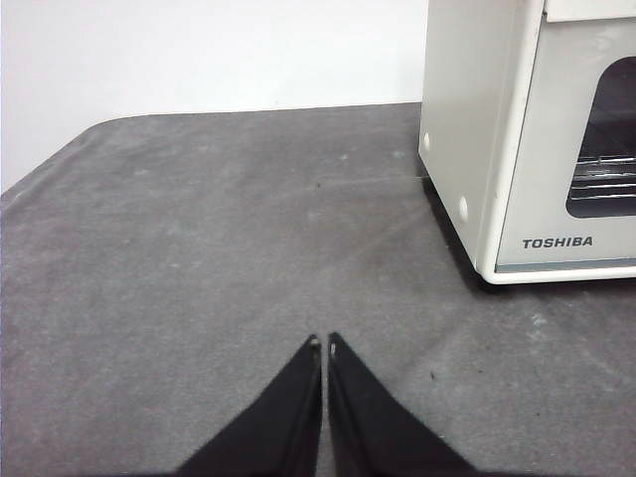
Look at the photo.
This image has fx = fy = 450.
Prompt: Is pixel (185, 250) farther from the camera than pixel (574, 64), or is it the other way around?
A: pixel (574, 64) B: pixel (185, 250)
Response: B

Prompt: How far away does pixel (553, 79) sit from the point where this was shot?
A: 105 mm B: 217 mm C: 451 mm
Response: B

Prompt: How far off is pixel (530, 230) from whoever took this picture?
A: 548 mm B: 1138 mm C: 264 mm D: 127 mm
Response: C

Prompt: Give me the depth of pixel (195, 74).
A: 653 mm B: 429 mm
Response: A

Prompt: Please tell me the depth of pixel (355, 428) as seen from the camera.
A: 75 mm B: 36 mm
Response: A

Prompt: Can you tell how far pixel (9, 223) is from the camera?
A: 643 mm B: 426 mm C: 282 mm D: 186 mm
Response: B

